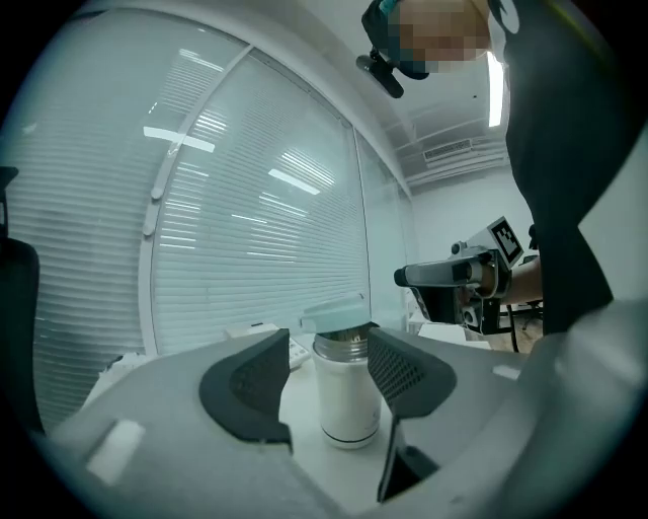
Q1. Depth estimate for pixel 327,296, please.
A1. The camera is 73.0 centimetres from pixel 327,296.

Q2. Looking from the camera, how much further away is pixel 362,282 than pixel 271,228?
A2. Close to 42.5 centimetres.

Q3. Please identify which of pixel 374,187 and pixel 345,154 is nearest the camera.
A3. Pixel 345,154, I think.

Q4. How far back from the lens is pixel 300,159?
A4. Its depth is about 68.5 centimetres.

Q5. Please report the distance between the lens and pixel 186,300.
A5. I'd say 32.1 centimetres.

